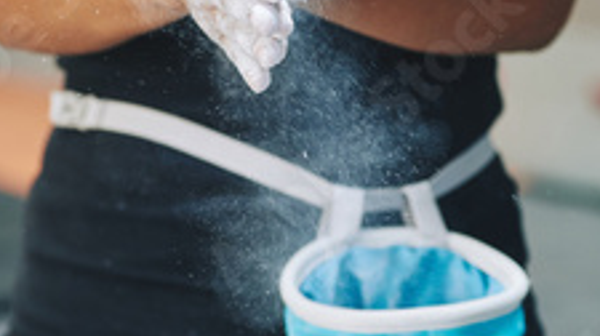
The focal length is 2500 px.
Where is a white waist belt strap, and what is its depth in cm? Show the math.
Location: (265, 161)
Edges: (52, 108), (446, 193)
Span in the image = sqrt((446 - 52)^2 + (193 - 108)^2) = 403 px
Physical span ≈ 31.0 cm
Distance from the camera = focal length * physical span / span in the image = 2500 * 31.0 / 403 = 192.3 cm
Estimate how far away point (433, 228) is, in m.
1.93
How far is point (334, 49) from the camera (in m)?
1.91
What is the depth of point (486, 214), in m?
1.98
